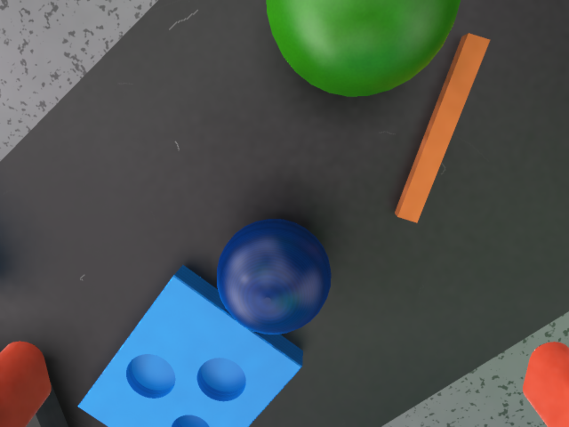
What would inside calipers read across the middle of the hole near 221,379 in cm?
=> 2.2 centimeters.
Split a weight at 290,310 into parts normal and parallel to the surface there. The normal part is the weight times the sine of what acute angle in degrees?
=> 67 deg.
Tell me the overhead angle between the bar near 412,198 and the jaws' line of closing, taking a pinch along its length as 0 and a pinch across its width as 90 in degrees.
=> 73 deg.
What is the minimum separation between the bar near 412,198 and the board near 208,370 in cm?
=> 7.4 centimeters.
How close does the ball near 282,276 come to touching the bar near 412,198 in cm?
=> 3.2 centimeters.
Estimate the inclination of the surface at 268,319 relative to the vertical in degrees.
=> 68 deg.
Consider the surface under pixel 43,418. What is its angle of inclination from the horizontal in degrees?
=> 89 deg.
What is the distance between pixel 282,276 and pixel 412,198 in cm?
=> 6.2 centimeters.
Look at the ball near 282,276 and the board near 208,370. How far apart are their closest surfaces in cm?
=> 1.0 centimeters.
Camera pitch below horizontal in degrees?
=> 76 deg.
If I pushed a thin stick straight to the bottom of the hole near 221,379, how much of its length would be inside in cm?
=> 0.6 centimeters.
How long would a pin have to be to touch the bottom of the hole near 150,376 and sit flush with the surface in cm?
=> 0.5 centimeters.
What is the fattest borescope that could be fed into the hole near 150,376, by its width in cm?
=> 2.2 centimeters.
